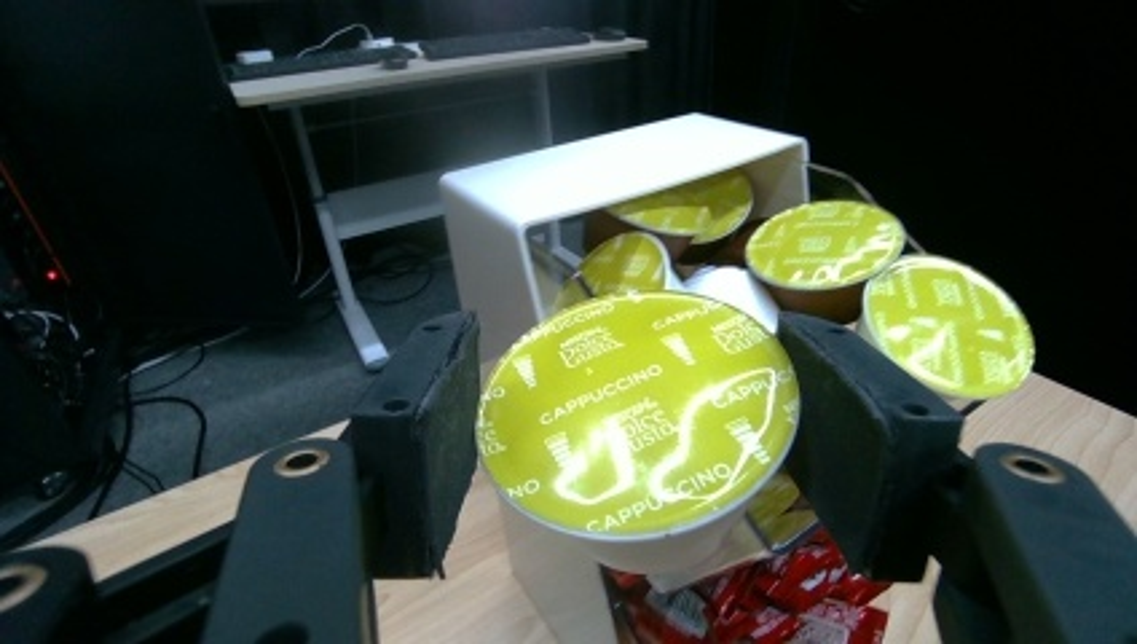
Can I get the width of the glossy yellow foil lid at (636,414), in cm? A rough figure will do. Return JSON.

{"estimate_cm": 5}

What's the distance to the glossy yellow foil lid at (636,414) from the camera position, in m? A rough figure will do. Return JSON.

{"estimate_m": 0.09}

